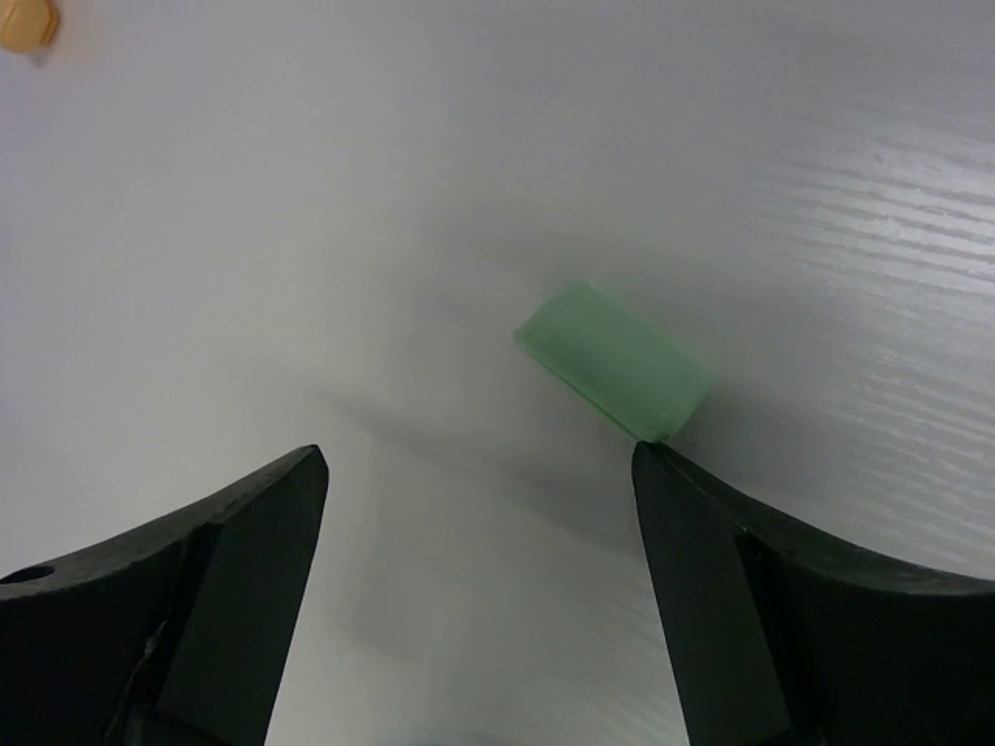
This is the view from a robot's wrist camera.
Q1. The yellow marker closer than 10 centimetres to the fingertips?
A1. No

